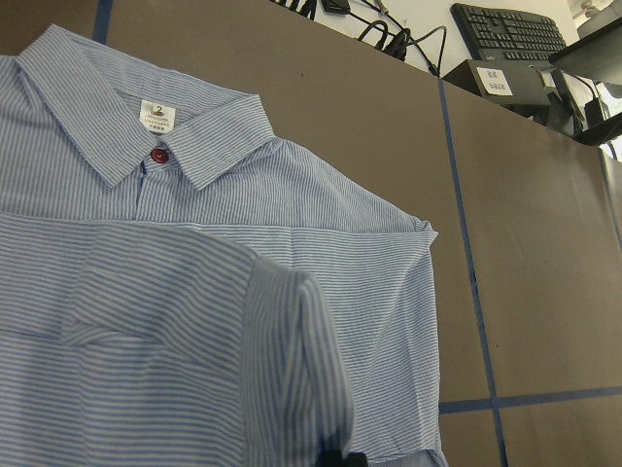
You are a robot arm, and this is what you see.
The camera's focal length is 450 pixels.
**Question:** Scanning this photo from top to bottom, which do you reach first, the dark red button located at x=158, y=155 or the collar? Format: JSON
**Answer:** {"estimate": "the collar"}

**Question:** The collar would fall on which page of a book spread, left or right, if the image is printed as-is? Format: JSON
**Answer:** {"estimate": "left"}

